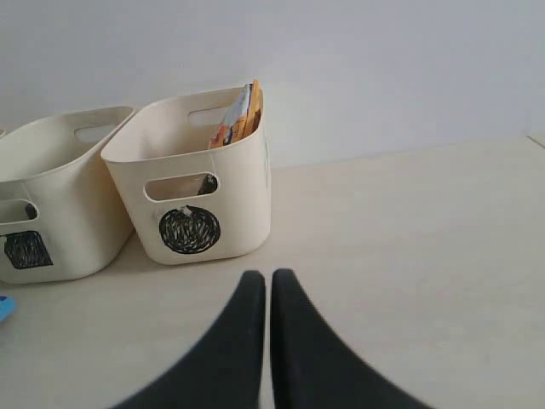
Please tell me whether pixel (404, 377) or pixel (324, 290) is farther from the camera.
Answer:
pixel (324, 290)
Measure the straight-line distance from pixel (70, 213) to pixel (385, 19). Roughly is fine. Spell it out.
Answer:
forty-seven centimetres
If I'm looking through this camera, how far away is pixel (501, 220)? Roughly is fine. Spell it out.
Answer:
forty-seven centimetres
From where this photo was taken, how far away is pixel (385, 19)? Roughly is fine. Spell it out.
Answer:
fifty-eight centimetres
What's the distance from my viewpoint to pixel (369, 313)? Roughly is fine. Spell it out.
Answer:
thirty-eight centimetres
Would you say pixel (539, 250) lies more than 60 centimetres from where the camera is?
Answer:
no
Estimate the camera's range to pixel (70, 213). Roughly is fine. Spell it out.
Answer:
forty-six centimetres
